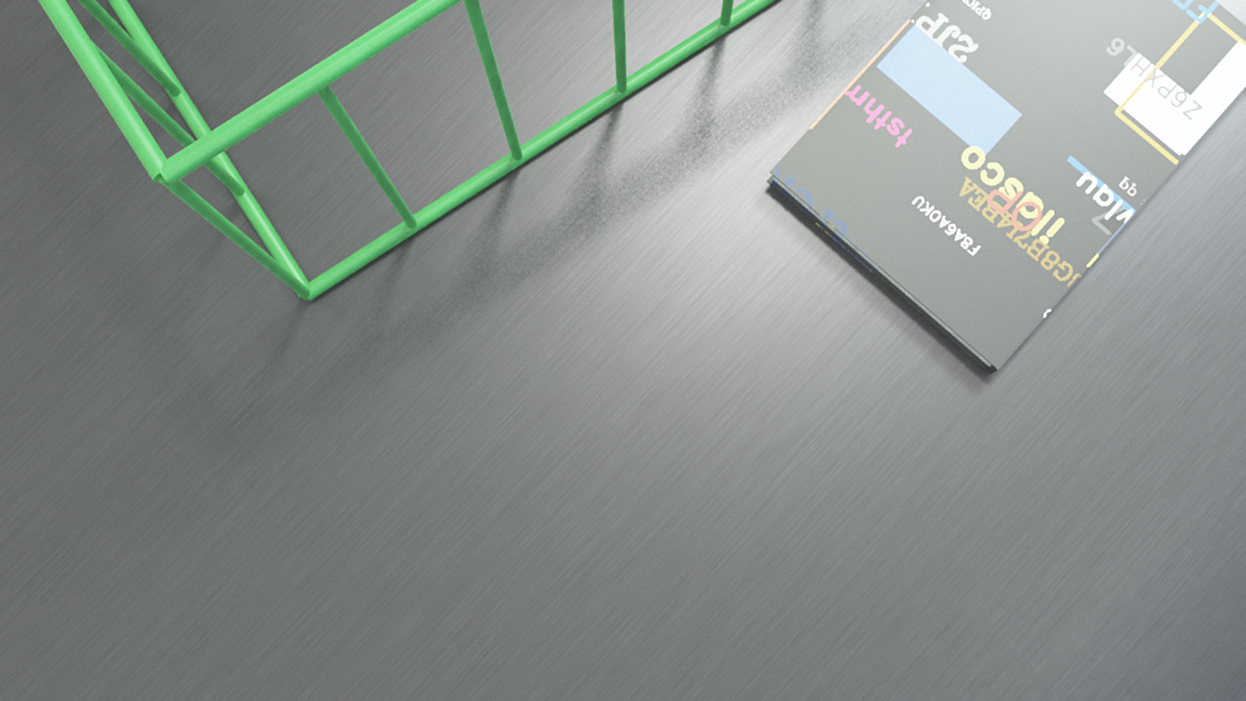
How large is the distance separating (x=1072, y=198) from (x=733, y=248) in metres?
0.136

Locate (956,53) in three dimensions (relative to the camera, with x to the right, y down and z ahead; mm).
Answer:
(135, -120, 621)

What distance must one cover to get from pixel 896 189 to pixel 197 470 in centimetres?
30.2

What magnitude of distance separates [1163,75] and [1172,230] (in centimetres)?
6.3

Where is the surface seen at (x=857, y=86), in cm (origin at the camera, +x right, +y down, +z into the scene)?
(9.5, -10.7, 62.0)

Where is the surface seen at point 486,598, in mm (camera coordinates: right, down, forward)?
(-54, 98, 608)

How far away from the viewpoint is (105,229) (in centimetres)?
63.1

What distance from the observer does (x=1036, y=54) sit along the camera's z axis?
62.1cm

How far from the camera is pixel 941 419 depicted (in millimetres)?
615

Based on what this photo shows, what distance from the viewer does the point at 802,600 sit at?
60.6 centimetres

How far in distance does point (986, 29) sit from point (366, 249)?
26.7 centimetres

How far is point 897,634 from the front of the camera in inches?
23.76

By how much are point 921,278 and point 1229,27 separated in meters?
0.164

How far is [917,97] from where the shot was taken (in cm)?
61.9

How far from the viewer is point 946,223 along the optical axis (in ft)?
2.006

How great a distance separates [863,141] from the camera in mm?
617

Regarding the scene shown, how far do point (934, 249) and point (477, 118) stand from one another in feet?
0.638

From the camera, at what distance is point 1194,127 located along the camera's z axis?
0.616 m
